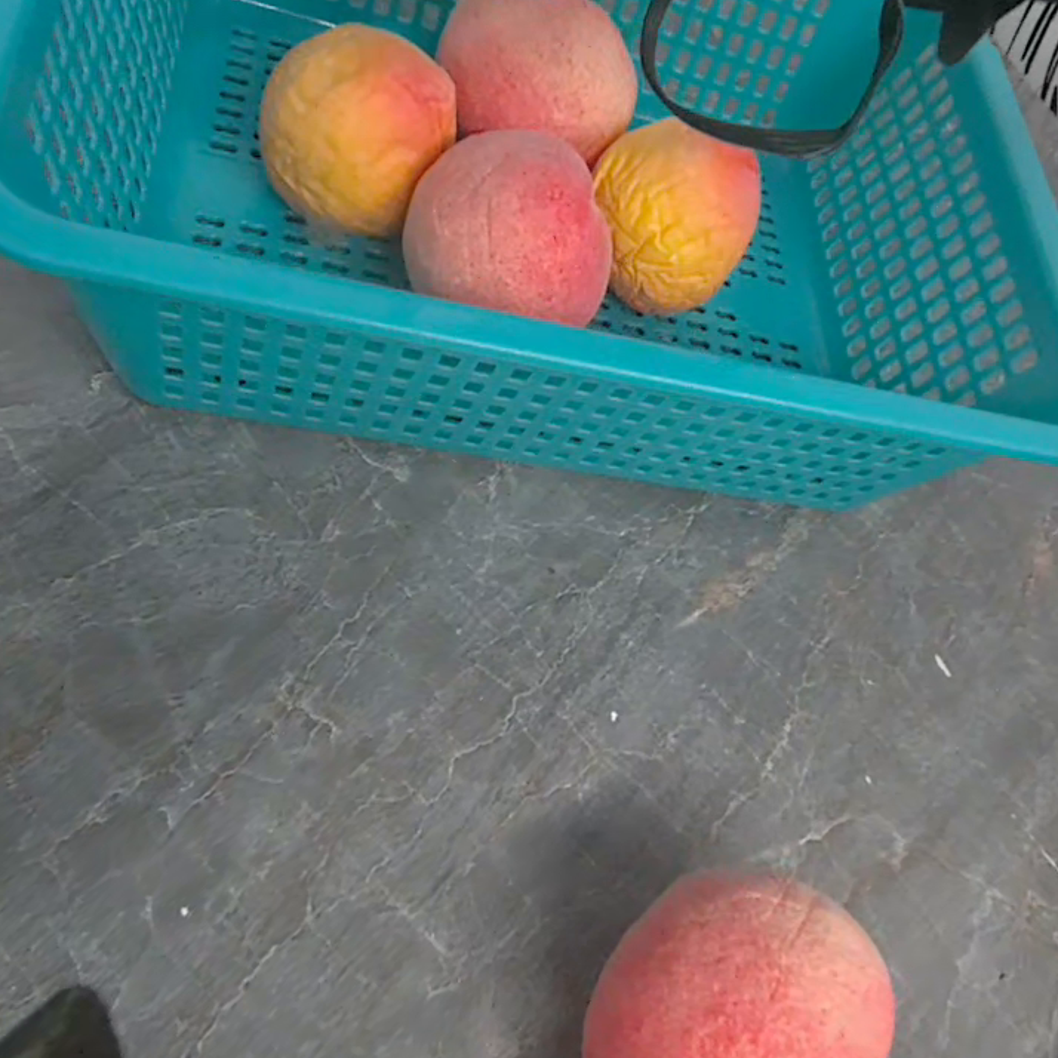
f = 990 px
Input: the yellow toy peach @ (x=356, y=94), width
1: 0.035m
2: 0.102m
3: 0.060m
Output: 3
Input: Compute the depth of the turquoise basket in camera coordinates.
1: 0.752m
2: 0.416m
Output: 2
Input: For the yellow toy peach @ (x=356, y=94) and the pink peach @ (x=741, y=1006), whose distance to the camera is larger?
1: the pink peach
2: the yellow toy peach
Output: 2
